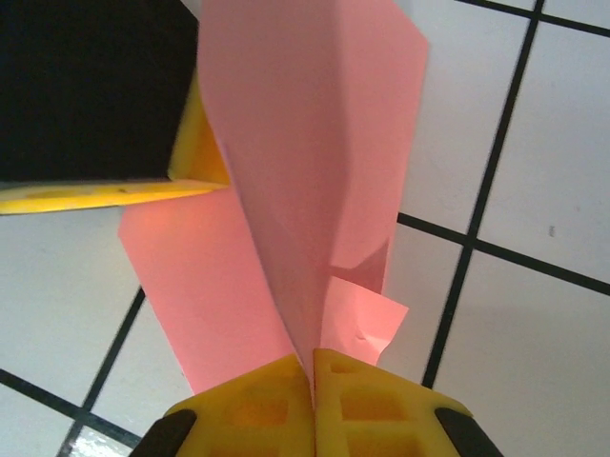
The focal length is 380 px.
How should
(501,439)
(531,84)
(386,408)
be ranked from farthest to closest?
(531,84) → (501,439) → (386,408)

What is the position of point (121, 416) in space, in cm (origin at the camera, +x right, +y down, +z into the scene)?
(-6.0, 6.0, 12.1)

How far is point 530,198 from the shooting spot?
5.16 inches

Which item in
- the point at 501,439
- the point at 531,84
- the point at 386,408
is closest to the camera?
the point at 386,408

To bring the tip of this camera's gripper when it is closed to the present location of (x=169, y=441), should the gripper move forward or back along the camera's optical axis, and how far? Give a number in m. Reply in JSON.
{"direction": "back", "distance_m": 0.037}

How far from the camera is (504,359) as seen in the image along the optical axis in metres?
0.12

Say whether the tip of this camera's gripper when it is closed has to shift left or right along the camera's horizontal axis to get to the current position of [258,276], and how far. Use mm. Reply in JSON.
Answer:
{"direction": "left", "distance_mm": 18}

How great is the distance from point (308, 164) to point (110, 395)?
104mm

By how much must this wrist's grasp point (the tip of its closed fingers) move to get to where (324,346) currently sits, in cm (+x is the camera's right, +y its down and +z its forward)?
(0.4, 0.2, 2.6)

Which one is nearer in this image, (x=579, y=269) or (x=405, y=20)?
(x=579, y=269)

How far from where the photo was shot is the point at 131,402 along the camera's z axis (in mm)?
122

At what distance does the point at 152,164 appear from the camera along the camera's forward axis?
0.246 ft

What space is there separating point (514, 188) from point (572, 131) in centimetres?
3.2

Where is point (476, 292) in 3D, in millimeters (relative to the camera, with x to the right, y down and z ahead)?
(57, 20, 124)

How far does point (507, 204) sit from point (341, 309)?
2.72 inches

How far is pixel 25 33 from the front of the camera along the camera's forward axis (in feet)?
0.19

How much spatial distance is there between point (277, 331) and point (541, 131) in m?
0.12

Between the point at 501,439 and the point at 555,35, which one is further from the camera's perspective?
the point at 555,35

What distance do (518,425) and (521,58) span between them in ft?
0.43

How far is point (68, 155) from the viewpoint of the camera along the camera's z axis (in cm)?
6.4

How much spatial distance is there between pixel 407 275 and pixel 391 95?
2.74 inches

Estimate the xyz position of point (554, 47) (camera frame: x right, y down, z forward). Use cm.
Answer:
(9.8, -7.3, 14.6)

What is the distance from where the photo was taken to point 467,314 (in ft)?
0.40

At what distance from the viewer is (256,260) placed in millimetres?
134

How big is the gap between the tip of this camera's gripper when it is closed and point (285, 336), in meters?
0.04

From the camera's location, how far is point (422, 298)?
12.5 cm
